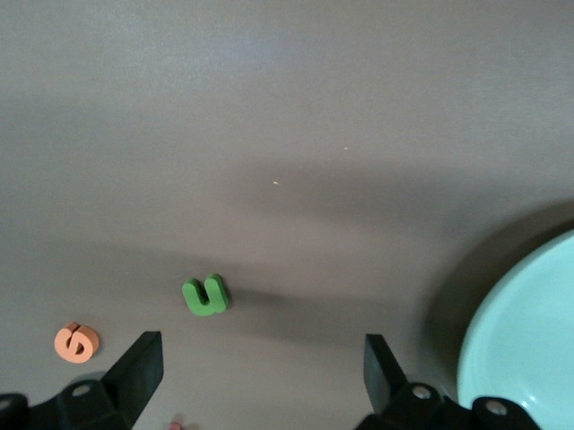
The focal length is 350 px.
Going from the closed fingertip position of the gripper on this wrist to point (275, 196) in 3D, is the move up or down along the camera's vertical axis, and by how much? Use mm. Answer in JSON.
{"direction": "up", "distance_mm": 71}

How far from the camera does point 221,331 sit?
0.747 ft

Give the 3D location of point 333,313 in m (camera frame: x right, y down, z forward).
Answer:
(0.028, 0.062, 0.221)

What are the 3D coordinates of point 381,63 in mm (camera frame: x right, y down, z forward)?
(48, -80, 180)

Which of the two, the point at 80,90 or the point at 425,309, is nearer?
the point at 80,90

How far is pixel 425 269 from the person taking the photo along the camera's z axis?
211 mm

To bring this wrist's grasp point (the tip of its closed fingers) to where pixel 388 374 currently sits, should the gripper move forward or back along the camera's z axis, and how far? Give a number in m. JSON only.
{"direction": "back", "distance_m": 0.048}

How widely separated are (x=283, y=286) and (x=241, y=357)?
61 millimetres

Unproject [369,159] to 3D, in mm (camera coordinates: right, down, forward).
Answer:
(45, -32, 194)

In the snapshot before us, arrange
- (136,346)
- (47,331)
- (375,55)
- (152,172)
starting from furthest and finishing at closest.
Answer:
(47,331), (152,172), (375,55), (136,346)

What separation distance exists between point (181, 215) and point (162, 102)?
0.06m

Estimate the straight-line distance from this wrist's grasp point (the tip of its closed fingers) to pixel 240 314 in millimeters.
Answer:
63

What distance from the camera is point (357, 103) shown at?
186 mm

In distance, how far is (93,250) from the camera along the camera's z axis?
0.21 m

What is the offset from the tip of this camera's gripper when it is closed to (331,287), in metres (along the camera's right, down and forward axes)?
(0.037, -0.016, 0.052)

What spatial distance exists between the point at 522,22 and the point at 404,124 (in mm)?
74

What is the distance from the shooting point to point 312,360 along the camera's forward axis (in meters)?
0.23

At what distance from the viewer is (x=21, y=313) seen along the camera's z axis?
0.751ft

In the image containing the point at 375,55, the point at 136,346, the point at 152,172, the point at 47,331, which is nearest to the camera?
the point at 136,346

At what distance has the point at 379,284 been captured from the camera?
0.705 ft

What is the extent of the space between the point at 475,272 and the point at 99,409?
0.666 ft

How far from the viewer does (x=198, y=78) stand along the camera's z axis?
185 millimetres

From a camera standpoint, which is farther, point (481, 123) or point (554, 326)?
point (554, 326)

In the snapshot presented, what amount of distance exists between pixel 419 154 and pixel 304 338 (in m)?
0.14

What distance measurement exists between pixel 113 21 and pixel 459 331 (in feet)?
0.89

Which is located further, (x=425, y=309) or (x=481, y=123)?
(x=425, y=309)

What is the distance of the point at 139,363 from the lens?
12.7 cm
